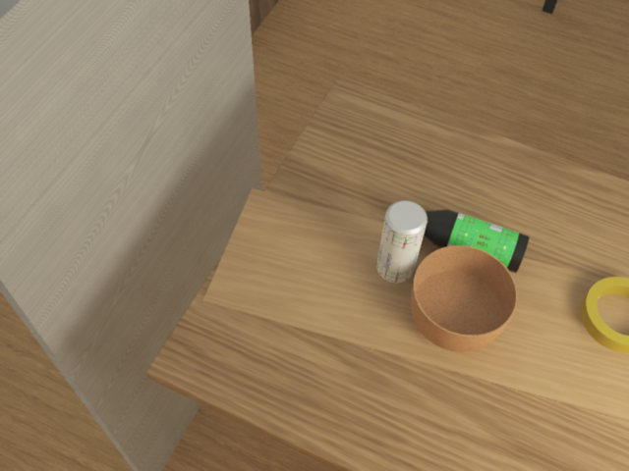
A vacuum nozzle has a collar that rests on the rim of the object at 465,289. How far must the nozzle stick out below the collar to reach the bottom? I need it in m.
0.058

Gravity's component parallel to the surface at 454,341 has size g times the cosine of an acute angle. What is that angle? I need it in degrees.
3

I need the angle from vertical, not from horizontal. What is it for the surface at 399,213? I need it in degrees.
90

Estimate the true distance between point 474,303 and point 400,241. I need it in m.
0.160

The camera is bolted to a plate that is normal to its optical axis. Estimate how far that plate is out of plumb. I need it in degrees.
57

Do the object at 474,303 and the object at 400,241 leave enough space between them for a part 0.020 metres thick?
No

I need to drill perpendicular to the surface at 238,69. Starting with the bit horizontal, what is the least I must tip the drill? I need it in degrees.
0

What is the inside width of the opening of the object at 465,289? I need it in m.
0.133

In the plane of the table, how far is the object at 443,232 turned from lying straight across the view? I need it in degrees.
22

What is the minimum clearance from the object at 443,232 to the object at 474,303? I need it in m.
0.010

